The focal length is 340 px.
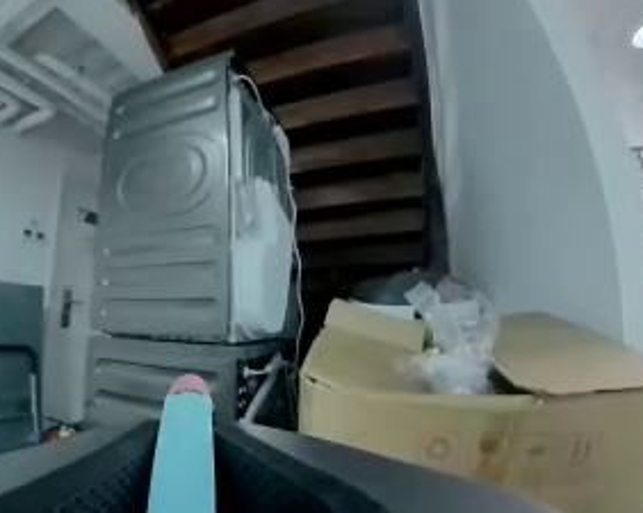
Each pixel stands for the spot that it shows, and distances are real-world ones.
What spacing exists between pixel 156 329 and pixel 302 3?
5.014ft

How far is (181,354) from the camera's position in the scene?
0.801 m

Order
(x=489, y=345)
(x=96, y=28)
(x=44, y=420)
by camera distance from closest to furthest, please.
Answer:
(x=489, y=345)
(x=96, y=28)
(x=44, y=420)

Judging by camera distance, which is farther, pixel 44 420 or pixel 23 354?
pixel 44 420

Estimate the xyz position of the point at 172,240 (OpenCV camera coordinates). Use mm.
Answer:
(-393, -43, 857)

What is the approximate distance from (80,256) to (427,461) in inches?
109.46

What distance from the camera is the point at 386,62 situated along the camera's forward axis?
5.379 ft

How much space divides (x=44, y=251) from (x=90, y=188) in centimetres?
74.8

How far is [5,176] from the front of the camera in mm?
1642

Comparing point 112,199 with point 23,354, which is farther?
point 23,354

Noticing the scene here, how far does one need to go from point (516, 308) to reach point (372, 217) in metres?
1.257

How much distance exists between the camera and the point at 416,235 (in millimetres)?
2418

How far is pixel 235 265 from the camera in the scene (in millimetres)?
841

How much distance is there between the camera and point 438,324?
22.82 inches

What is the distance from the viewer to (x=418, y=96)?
5.698ft

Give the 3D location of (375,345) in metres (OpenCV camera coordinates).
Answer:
(0.134, 0.214, 0.858)

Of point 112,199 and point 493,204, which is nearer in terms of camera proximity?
point 112,199

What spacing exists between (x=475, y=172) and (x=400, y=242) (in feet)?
3.069

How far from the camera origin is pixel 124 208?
0.902 meters

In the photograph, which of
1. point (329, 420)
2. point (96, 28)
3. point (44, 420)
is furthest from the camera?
point (44, 420)

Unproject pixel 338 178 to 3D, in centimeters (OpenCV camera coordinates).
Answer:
(11.9, -49.1, 222.8)

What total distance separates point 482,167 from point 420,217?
815mm

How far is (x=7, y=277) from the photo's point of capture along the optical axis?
1631mm
